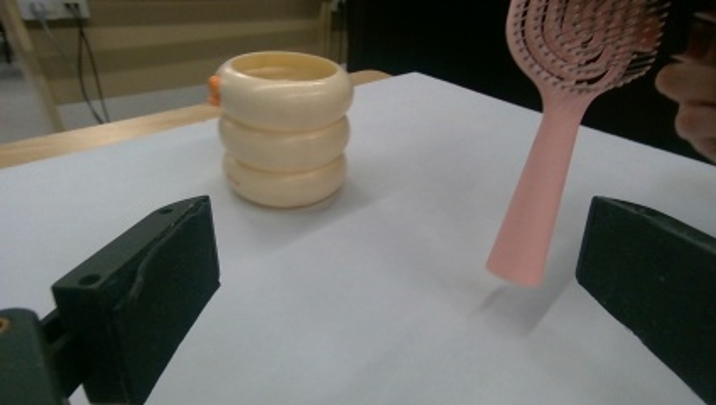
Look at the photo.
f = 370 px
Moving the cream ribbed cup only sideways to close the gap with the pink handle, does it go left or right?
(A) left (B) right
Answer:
B
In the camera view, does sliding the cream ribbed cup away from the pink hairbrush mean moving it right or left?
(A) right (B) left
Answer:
B
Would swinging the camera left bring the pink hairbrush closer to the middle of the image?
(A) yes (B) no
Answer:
B
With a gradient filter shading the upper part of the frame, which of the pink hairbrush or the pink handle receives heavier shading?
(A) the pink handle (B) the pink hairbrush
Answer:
B
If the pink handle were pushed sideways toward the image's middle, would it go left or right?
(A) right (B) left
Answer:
B
